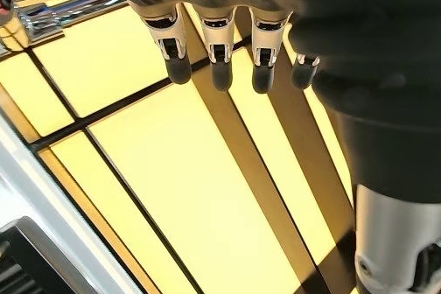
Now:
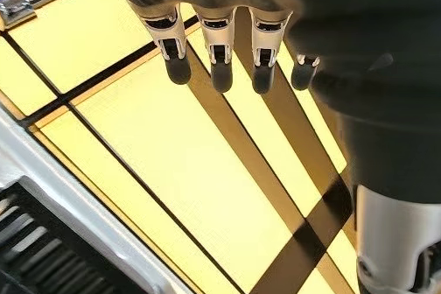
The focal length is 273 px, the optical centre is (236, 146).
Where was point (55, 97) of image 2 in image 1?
[72, 121]
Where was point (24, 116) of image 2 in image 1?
[37, 138]
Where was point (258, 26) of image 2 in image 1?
on the gripper
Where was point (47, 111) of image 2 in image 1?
[62, 135]
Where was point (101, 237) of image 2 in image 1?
[100, 291]
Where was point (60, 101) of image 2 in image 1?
[77, 125]
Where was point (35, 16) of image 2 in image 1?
[63, 35]
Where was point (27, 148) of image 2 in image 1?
[32, 182]
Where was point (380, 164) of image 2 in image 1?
on the gripper
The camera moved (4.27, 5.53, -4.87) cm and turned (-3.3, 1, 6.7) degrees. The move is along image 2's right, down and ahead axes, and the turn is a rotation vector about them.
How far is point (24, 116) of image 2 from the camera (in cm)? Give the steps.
In image 1: (37, 138)
Lens distortion: small
With the camera's turn undone = (37, 138) rotated by (3.3, -1, -6.7) degrees = (29, 146)
Disparity in y = 146 - 116 = 30 px
Pixels from centre = 146 - 146 = 0 px
Depth = (focal length · move down - pixels from centre · move ahead) / disparity = (273 · 5.53 - 0 · (-4.87)) / 30 = (1509.69 - 0) / 30 = 1509.69 / 30 = 50.3 cm
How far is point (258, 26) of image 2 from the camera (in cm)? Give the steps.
In image 1: it moves with the camera, so can't triangulate
Depth by eye ≈ 14.1 cm
